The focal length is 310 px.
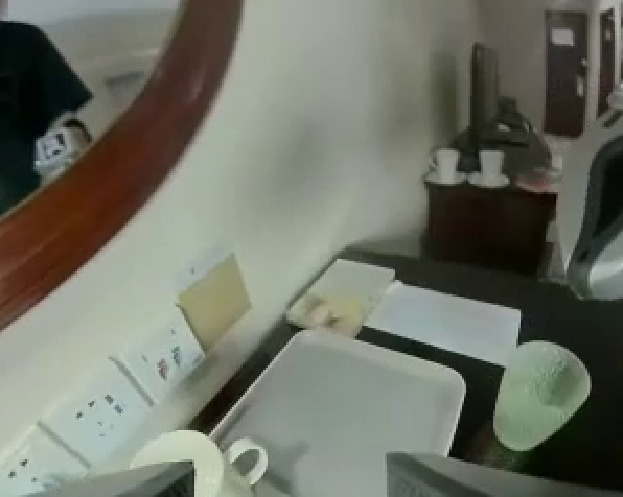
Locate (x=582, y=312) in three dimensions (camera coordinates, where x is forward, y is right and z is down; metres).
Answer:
(0.404, 0.421, 0.082)

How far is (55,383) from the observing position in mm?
220

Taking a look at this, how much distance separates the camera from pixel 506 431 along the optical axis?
0.847 ft

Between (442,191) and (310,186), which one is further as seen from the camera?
(442,191)

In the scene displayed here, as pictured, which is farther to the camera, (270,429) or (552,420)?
(270,429)

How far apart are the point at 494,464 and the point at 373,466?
12.7 centimetres

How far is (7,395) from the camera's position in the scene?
181 millimetres

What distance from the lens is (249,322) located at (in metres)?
0.45

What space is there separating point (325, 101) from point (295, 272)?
1.031 ft

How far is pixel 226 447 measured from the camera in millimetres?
291

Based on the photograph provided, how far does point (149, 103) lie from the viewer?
0.27 metres

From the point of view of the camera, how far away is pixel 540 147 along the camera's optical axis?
1.39m

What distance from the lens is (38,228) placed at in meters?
0.20

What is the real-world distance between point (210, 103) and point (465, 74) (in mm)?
2104

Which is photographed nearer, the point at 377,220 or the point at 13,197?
the point at 13,197

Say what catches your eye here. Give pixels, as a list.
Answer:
- cup (201, 485)
- green ribbed glass (538, 393)

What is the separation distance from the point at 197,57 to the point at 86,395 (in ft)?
1.22

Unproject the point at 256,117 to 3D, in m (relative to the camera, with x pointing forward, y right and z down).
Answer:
(0.424, -0.074, -0.181)
